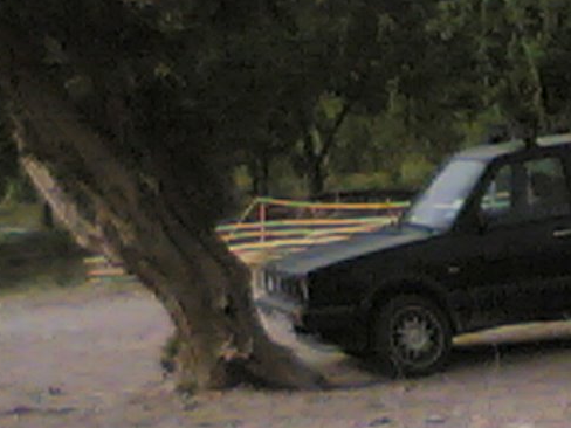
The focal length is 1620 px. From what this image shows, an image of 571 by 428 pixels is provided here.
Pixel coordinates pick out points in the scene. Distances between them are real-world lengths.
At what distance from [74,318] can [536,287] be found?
8.59 meters

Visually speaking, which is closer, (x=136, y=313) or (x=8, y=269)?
(x=136, y=313)

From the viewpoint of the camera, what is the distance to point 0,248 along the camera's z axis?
33.4 meters

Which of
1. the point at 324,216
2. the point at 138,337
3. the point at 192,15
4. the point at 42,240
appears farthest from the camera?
the point at 42,240

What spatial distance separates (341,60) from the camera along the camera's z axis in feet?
111

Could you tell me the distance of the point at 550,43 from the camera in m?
36.7

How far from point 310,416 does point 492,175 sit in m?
2.94

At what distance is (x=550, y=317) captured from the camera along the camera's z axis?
41.9 feet

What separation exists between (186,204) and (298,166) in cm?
2703

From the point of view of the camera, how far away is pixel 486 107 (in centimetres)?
3742

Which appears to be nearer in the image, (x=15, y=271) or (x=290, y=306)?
(x=290, y=306)

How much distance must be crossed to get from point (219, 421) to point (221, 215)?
1774 mm

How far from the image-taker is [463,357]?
1352 cm

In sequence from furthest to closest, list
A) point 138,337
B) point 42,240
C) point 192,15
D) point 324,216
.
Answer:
point 42,240
point 324,216
point 138,337
point 192,15

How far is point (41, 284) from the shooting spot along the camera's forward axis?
88.8 ft

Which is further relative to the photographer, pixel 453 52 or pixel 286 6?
pixel 453 52

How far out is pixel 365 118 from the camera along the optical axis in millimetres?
40126

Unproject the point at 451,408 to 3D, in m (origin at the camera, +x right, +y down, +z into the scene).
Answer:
(1.09, 1.29, 10.66)

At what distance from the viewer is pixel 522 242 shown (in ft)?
41.7

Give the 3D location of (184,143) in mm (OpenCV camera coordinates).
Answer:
(-752, -527, 12036)

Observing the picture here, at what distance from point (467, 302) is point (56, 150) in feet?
11.0

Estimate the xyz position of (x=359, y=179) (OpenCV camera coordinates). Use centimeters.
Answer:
(195, -91, 4245)

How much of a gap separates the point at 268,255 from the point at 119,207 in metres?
11.9
